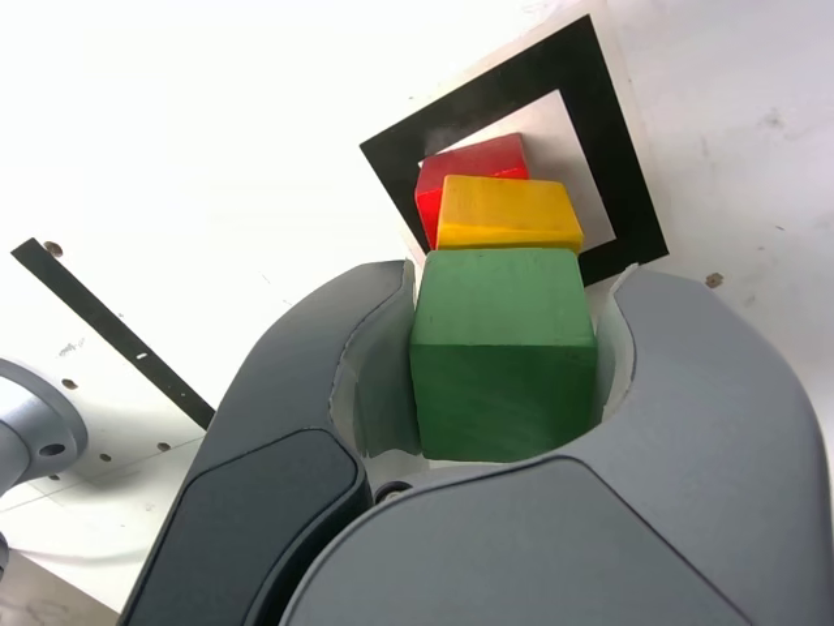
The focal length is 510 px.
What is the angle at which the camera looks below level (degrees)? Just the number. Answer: 55
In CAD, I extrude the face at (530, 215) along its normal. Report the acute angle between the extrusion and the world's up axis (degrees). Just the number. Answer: 88
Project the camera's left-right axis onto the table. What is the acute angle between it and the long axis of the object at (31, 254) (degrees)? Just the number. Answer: 59
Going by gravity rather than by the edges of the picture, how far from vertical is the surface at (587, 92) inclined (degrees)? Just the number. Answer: 90
